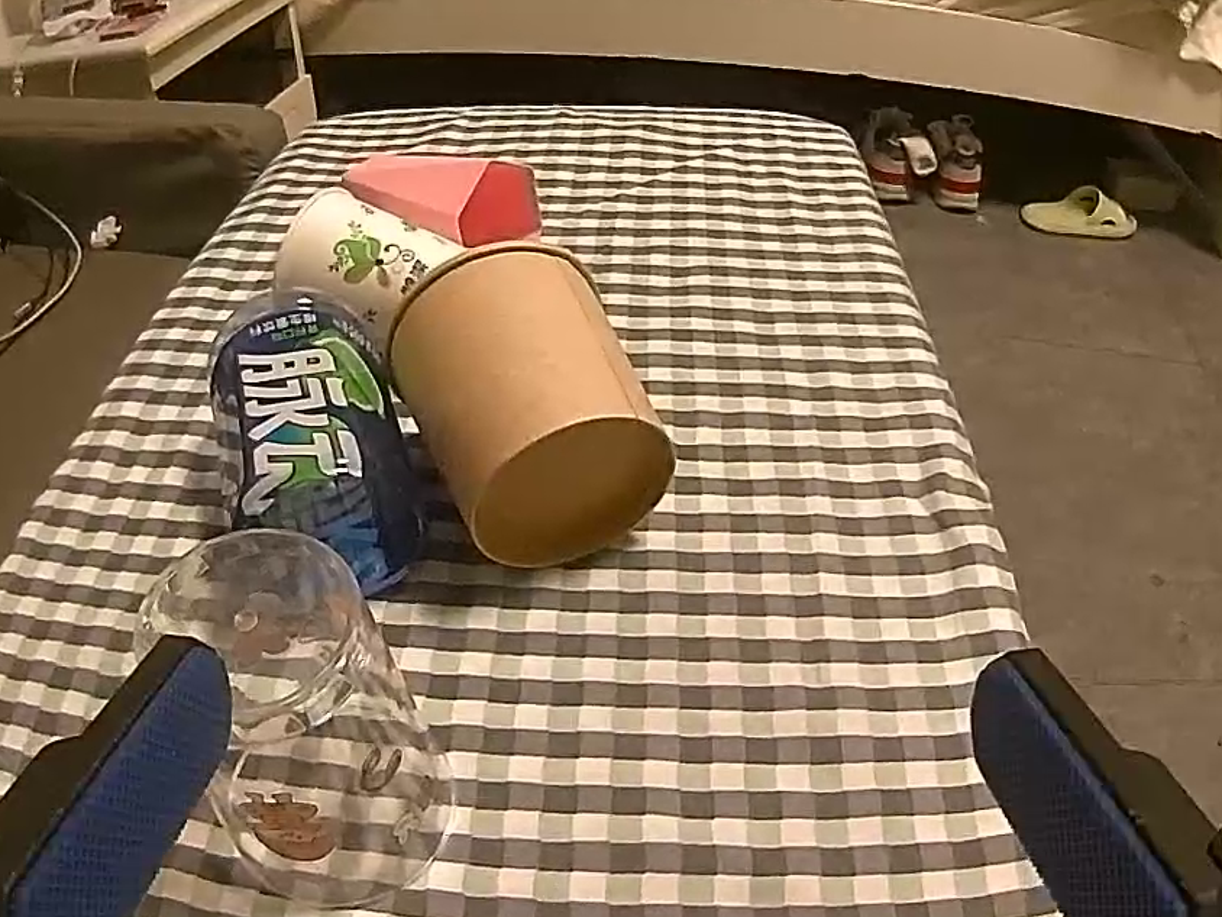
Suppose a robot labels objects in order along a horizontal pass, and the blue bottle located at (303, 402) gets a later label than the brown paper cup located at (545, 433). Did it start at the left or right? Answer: right
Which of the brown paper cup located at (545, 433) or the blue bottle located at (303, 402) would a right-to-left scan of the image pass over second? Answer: the blue bottle
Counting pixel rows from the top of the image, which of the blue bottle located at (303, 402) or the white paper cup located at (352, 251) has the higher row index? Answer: the blue bottle
